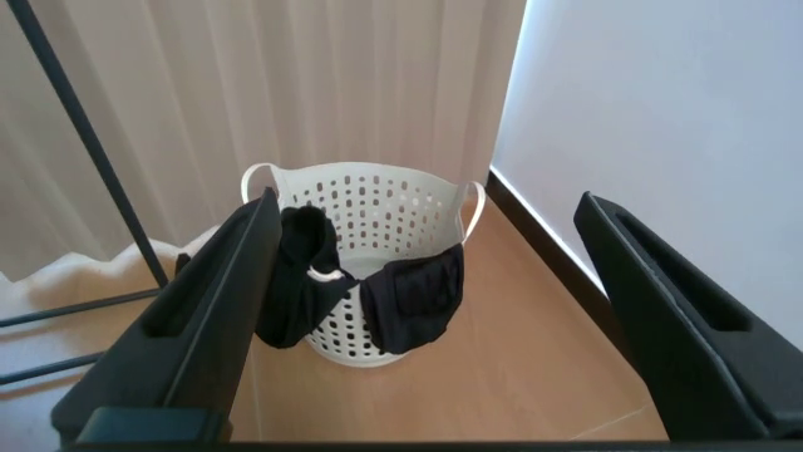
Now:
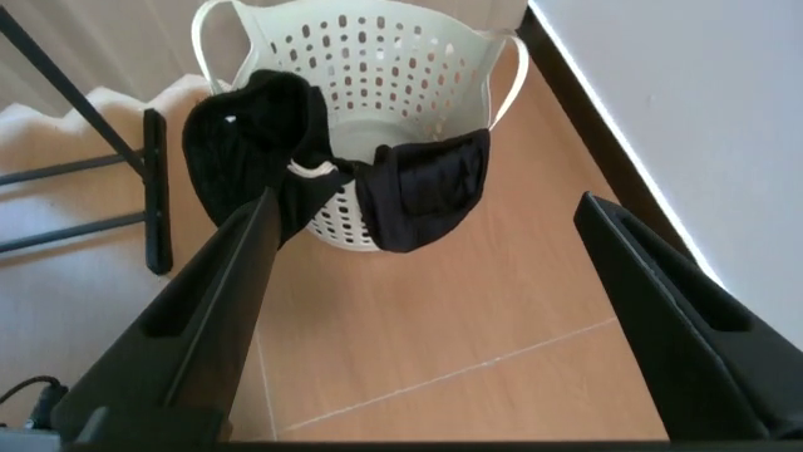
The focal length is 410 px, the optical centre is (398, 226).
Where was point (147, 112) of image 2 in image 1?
[180, 256]
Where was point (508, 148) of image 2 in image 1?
[488, 277]
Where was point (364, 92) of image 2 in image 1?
[363, 233]
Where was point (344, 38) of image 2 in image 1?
[348, 192]
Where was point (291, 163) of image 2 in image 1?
[310, 269]
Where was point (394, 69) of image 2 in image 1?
[387, 214]
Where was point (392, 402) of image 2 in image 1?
out of view
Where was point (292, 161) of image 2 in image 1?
[311, 267]
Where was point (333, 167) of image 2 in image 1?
[341, 275]
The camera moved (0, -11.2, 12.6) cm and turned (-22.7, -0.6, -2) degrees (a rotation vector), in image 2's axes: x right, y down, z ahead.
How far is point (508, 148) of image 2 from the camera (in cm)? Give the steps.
Same point in image 1: (488, 277)
Lens distortion: small
Without the rotation = (488, 277) rotated by (22.7, 0.6, 2) degrees = (496, 115)
Disparity in y = 115 - 148 = -33 px
Pixels from centre = 115 - 226 = -111 px
Depth = (focal length · move down - pixels from centre · move ahead) / disparity = (410 · (-11.2) - (-111) · 12.6) / (-33) = (-4592 - (-1398.6)) / (-33) = -3193.4 / (-33) = 96.8 cm
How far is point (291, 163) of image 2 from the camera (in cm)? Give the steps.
Same point in image 1: (310, 269)
Lens distortion: small
Without the rotation = (310, 269) rotated by (22.7, 0.6, 2) degrees = (313, 100)
Disparity in y = 100 - 163 = -63 px
Pixels from centre = 100 - 226 = -126 px
Depth = (focal length · move down - pixels from centre · move ahead) / disparity = (410 · (-11.2) - (-126) · 12.6) / (-63) = (-4592 - (-1587.6)) / (-63) = -3004.4 / (-63) = 47.7 cm
